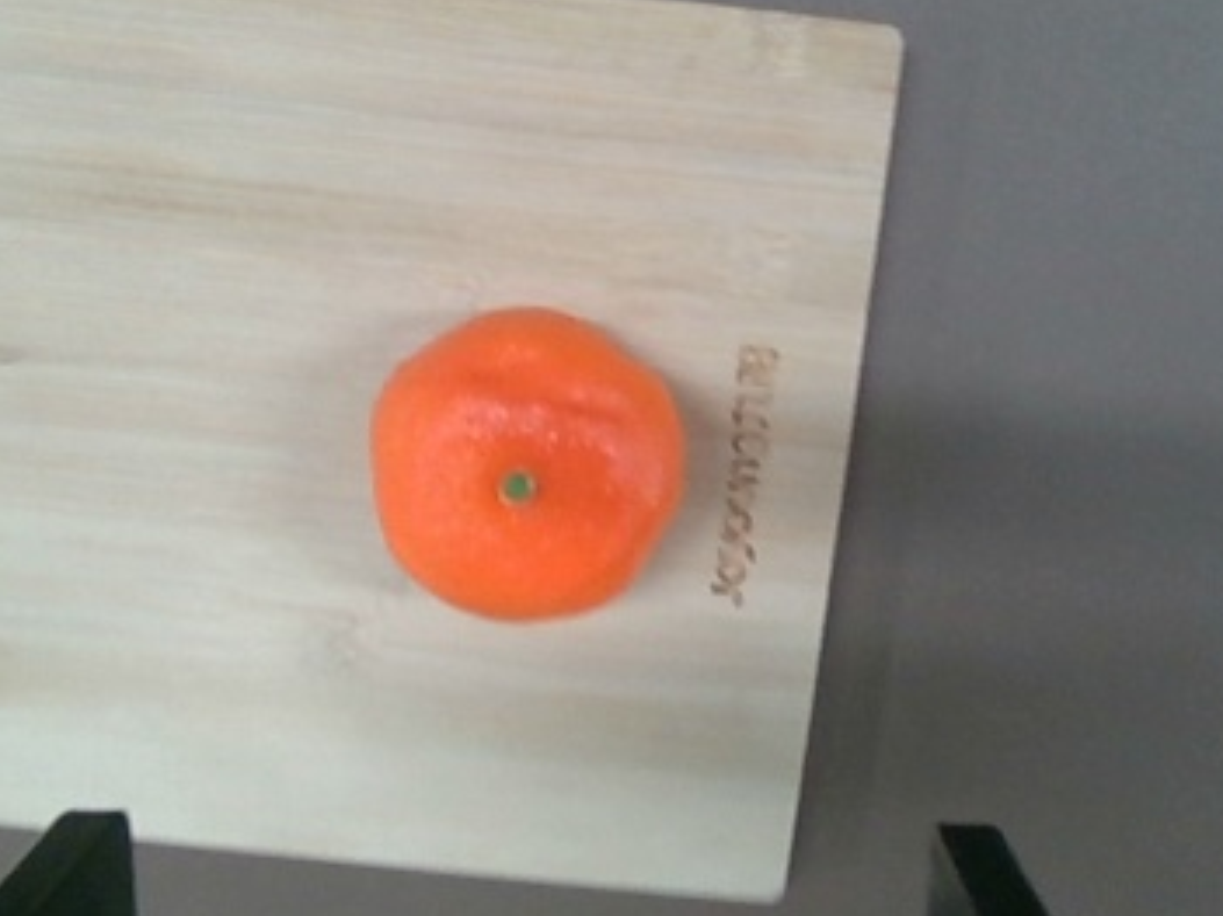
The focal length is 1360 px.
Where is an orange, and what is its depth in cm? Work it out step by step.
Pixel: (524, 433)
Opposite edges: (527, 308), (527, 618)
Size in pixels = 618 - 308 = 310 px
Actual size: about 7.2 cm
Depth = focal length * actual size / size in pixels = 1360 * 7.2 / 310 = 31.6 cm
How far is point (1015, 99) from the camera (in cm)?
35.7
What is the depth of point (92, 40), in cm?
33.9
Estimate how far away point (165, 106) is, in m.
0.342
